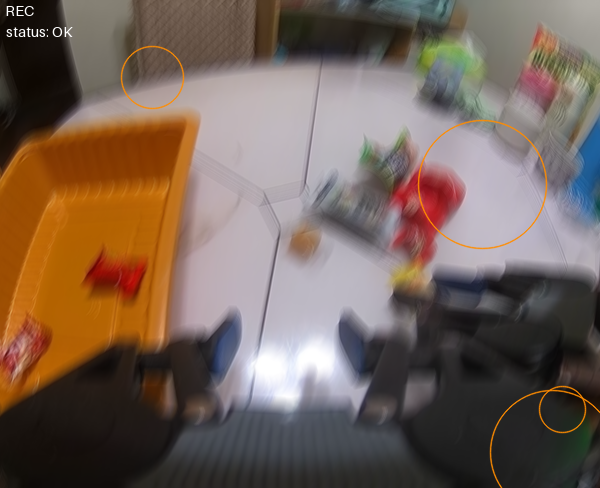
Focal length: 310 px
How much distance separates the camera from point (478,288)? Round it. 8 inches
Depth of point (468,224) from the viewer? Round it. 13 inches
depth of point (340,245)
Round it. 11 inches
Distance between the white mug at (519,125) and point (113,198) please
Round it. 24 inches
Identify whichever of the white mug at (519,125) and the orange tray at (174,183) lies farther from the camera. the white mug
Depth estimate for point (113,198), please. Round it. 11 inches
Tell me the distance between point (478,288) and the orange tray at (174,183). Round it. 9 inches
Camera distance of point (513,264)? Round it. 12 inches
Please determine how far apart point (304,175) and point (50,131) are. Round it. 16 inches
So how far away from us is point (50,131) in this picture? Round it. 13 inches
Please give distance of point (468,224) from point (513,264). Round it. 3 inches
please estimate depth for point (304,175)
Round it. 13 inches
